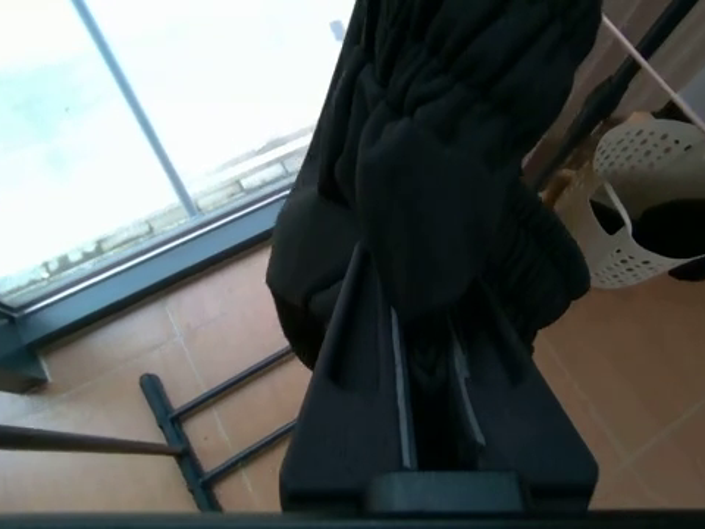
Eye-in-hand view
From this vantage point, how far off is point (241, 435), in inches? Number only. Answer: 44.8
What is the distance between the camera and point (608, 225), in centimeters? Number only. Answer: 118.9
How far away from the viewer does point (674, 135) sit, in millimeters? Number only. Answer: 1171
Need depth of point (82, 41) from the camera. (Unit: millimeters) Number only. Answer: 791
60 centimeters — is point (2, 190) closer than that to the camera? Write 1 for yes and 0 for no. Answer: 0
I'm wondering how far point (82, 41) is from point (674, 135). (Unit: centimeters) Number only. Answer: 131.3
